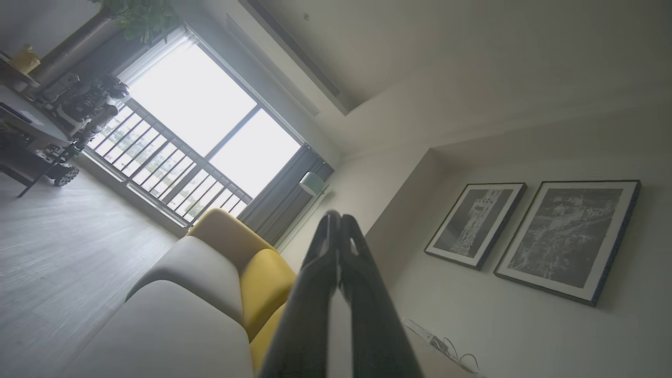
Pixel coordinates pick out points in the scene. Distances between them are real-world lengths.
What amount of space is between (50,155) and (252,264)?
1.722m

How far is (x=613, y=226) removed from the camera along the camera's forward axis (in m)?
1.013

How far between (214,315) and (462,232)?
58.97 inches

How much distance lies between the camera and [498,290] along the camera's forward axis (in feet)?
4.034

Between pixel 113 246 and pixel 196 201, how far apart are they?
52.24 inches

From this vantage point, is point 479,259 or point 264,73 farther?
point 264,73

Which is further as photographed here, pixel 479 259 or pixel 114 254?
pixel 114 254

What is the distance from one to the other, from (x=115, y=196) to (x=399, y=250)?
288.5 centimetres

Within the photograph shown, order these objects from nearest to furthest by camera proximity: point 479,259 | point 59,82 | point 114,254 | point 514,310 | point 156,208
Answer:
point 514,310 < point 479,259 < point 114,254 < point 59,82 < point 156,208

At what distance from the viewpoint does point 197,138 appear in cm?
312.0

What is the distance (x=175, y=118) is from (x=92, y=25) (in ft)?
3.670

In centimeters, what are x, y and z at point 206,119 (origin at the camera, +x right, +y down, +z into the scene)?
(-160.4, -76.9, 317.0)

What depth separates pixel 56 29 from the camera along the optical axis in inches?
78.79

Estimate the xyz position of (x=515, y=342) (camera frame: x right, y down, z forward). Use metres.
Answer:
(0.748, 0.668, 1.022)

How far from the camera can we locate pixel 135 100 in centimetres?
289.8

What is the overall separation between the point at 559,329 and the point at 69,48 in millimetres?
3845

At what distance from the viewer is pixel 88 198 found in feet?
6.991

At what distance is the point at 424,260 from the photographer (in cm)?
170.7

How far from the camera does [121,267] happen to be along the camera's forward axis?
5.314 ft

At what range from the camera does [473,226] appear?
1.569 m

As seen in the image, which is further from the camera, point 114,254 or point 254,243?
point 254,243

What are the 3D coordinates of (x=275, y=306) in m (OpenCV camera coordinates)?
(-0.358, 0.762, 1.547)

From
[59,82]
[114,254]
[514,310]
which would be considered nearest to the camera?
[514,310]
